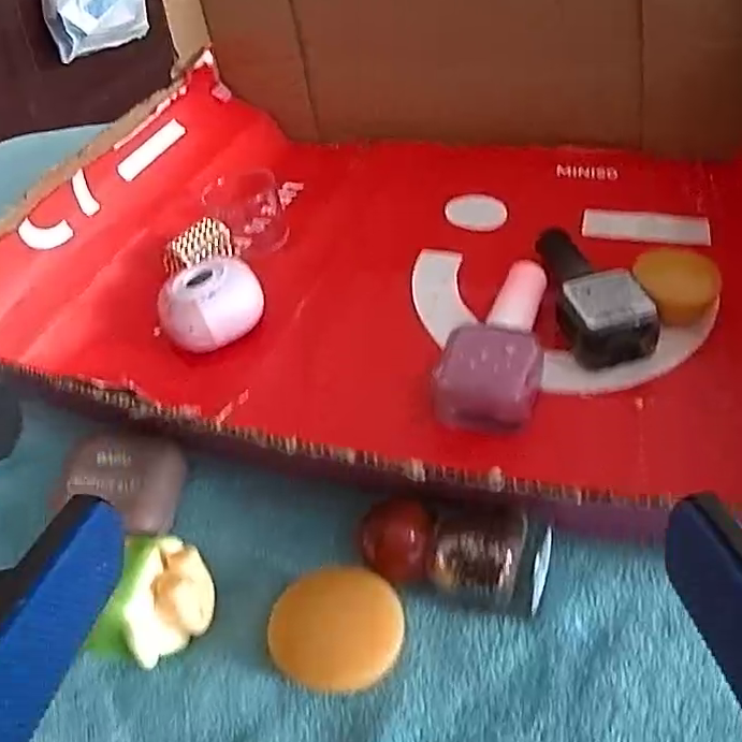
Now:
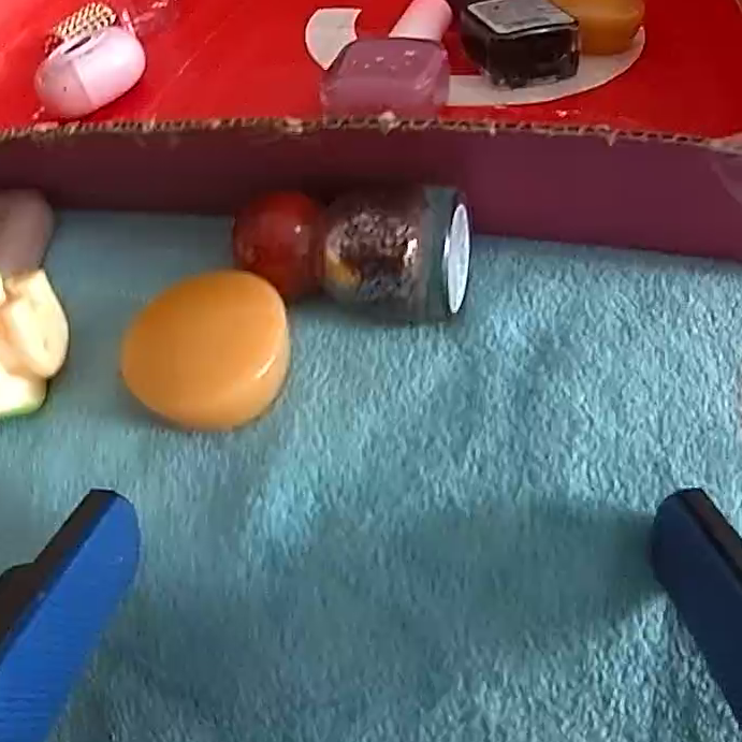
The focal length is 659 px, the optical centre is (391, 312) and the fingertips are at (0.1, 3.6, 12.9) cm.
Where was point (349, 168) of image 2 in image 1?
[460, 498]
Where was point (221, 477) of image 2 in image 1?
[344, 727]
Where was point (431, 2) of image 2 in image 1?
[527, 273]
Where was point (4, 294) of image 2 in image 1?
[165, 569]
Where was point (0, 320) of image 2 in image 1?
[164, 594]
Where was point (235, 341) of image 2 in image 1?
[363, 638]
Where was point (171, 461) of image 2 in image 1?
[303, 709]
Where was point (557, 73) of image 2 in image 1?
[638, 355]
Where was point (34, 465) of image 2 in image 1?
[186, 696]
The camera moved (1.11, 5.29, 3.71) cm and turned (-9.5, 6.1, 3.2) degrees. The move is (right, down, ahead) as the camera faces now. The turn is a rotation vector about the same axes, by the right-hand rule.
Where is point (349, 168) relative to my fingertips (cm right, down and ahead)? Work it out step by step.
Same point in image 1: (460, 498)
Lens distortion: small
Without the rotation = (460, 498) rotated by (9.5, -6.1, -3.2) degrees = (395, 381)
Parallax in y = 381 − 168 = 213 px
Pixels from centre = 381 − 312 = 69 px
Depth = (focal length × move down − pixels from centre × move ahead) ÷ parallax = (659 × 5.29 − 69 × 3.71) ÷ 213 = (3486.11 − 255.99) ÷ 213 = 3230.12 ÷ 213 = 15.2 cm
Right of the camera = (x − centre x) × depth ÷ focal length = (349 − 391) × 15.2 ÷ 659 = -1.0 cm
Down from the camera = (y − centre y) × depth ÷ focal length = (168 − 312) × 15.2 ÷ 659 = -3.3 cm
From the fingertips = (right, down, depth) − fingertips = (-1.0, -3.3, 15.2) − (0.1, 3.6, 12.9) = (-1.1, -6.9, 2.3) cm
Would the fingertips close on that exact spot? no
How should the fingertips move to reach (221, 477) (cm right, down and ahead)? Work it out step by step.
Same point in image 1: (344, 727)
Lens distortion: too large to triangulate
Estimated depth ≈ 13.0 cm
Right of the camera ≈ -3.5 cm
Down from the camera ≈ 3.4 cm
From the fingertips = (right, down, depth) − fingertips = (-3.5, 3.4, 13.0) − (0.1, 3.6, 12.9) = (-3.6, -0.2, 0.1) cm
Would the fingertips close on that exact spot? maybe
